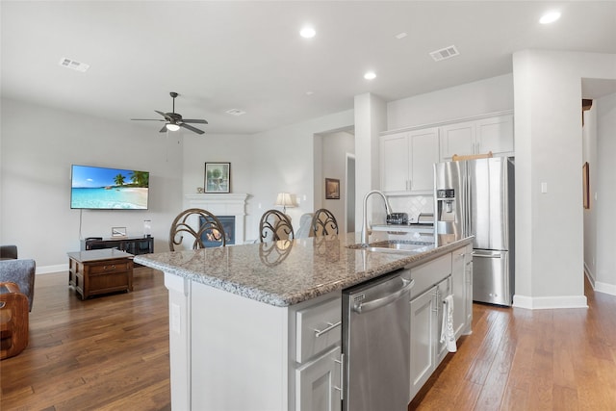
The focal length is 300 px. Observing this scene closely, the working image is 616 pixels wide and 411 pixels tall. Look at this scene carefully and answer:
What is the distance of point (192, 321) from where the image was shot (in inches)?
46.8

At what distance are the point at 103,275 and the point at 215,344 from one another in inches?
136

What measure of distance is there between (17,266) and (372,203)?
161 inches

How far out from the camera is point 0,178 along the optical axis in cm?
477

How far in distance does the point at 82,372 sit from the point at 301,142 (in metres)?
5.11

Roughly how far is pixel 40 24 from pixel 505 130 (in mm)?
5111

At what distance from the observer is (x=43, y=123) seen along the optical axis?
17.0 ft

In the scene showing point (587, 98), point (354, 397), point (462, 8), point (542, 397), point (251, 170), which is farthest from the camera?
point (251, 170)

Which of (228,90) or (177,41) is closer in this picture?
(177,41)

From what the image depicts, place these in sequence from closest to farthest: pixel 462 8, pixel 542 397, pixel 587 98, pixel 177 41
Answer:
pixel 542 397
pixel 462 8
pixel 177 41
pixel 587 98

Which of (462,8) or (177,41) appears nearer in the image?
(462,8)

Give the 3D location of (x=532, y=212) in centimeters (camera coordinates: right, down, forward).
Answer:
(248, 7, 336)

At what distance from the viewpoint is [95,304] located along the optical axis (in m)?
3.44

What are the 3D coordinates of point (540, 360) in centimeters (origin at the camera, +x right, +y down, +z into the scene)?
(164, 109, 215)

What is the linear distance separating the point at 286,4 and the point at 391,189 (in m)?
3.00

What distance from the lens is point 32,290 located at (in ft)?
8.34

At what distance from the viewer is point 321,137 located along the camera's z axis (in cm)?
639

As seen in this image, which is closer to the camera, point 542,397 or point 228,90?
point 542,397

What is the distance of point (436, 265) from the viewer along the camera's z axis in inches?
70.4

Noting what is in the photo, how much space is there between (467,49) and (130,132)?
6108 mm

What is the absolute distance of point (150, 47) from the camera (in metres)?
3.32

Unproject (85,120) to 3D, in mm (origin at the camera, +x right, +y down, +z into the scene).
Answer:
(-4136, -1572, 5648)

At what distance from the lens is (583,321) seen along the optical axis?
2.88 meters
